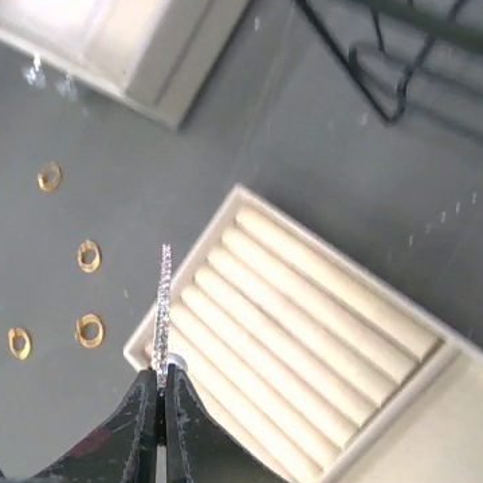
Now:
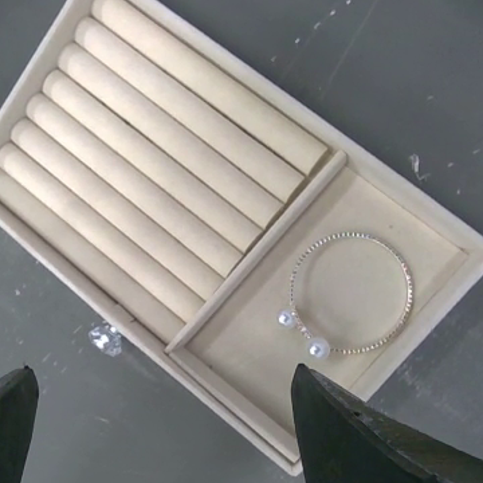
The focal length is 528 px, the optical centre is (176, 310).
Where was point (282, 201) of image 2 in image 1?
[396, 384]
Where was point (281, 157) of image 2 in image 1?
[394, 345]
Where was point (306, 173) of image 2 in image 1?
[419, 359]
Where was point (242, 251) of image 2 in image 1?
[358, 426]
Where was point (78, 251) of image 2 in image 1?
[215, 413]
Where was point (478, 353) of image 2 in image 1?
out of view
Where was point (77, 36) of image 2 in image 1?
[222, 240]
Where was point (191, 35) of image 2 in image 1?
[313, 243]
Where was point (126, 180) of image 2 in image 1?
[258, 356]
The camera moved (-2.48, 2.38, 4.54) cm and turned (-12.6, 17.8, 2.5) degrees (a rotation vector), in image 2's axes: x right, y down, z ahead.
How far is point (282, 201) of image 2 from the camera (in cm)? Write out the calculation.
Same point in image 1: (396, 384)
Lens distortion: small
With the camera's turn undone = (396, 384) rotated by (12.6, -17.8, -2.5) degrees = (220, 260)
Parallax in x = 220 - 282 = -62 px
Pixels from centre = 220 - 176 = 44 px
Depth = (focal length × move right - pixels from centre × move ahead) / parallax = (528 × (-2.48) - 44 × 4.54) / (-62) = (-1309.44 - 199.76) / (-62) = -1509.2 / (-62) = 24.3 cm
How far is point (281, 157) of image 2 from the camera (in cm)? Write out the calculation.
Same point in image 1: (394, 345)
Lens distortion: small
With the camera's turn undone = (394, 345) rotated by (12.6, -17.8, -2.5) degrees = (218, 223)
Parallax in y = 223 - 157 = 66 px
Pixels from centre = 223 - 310 = -87 px
Depth = (focal length × move down - pixels from centre × move ahead) / parallax = (528 × 2.38 - (-87) × 4.54) / 66 = (1256.64 - (-394.98)) / 66 = 1651.62 / 66 = 25.0 cm
